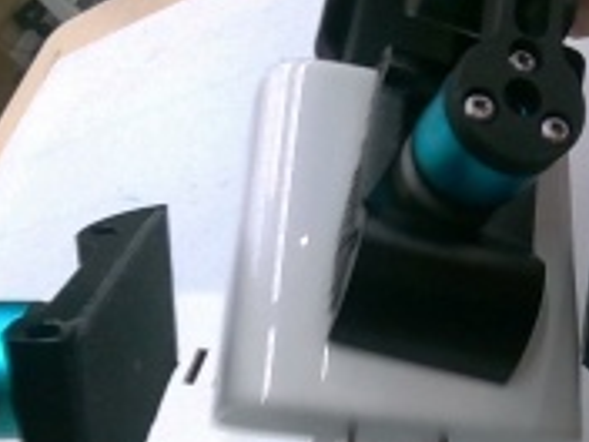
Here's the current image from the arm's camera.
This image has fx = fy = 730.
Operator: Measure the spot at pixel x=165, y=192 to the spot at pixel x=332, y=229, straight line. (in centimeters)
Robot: approximately 28.2 centimeters
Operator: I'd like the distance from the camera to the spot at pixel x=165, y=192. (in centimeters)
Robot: approximately 37.9 centimeters
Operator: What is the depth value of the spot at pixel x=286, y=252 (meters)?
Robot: approximately 0.104 meters
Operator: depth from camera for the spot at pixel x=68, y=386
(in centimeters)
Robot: approximately 7.9 centimeters
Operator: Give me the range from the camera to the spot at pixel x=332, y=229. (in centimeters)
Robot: approximately 10.6 centimeters
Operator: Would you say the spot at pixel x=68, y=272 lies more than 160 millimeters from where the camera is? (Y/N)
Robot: Y
